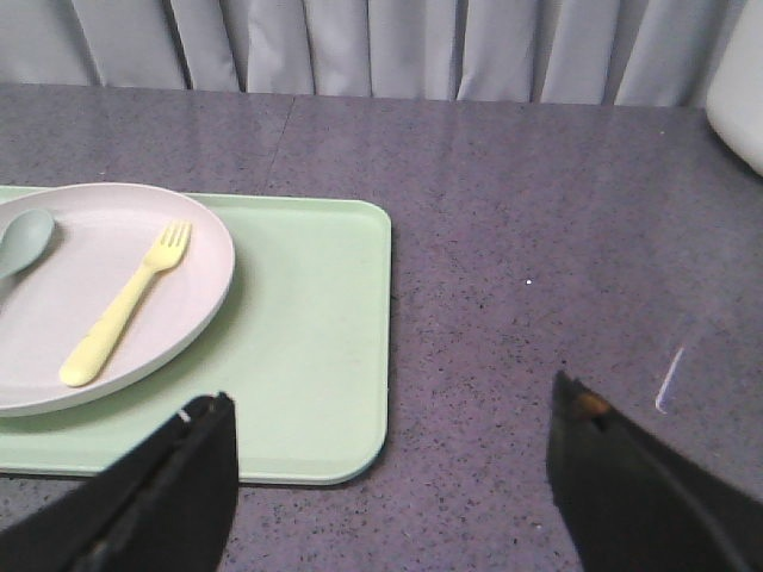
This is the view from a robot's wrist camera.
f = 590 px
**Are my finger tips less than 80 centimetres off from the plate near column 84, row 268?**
Yes

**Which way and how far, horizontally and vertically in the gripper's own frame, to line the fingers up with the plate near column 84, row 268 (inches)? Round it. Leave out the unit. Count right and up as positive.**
-9, -3

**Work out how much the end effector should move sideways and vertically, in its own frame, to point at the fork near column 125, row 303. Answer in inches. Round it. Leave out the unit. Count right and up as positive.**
-7, -4

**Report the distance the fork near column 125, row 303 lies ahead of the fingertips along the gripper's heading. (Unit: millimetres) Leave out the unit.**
284

